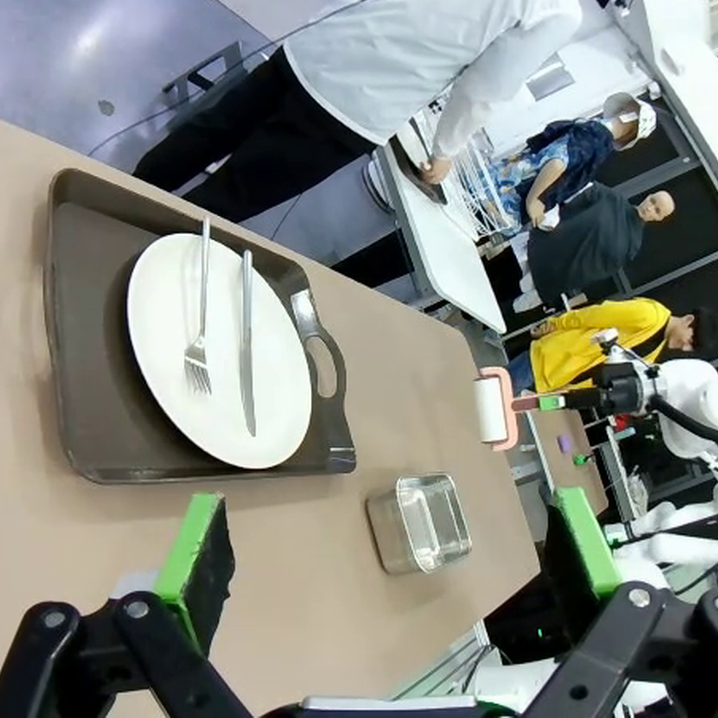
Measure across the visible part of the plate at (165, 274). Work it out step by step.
Real size ≈ 25.1 cm
Edge pixels: (157, 242), (282, 461)
Apparent size = √((282 − 157)² + (461 − 242)²) = 252 px
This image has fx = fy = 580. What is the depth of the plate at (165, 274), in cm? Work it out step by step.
Depth = focal length × real size ÷ apparent size = 580 × 25.1 ÷ 252 = 57.8 cm
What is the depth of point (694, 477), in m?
3.793
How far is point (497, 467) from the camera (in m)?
1.186
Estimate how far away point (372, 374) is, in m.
0.869
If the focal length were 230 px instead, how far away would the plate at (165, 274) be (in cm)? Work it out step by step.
Depth = focal length × real size ÷ apparent size = 230 × 25.1 ÷ 252 = 22.9 cm
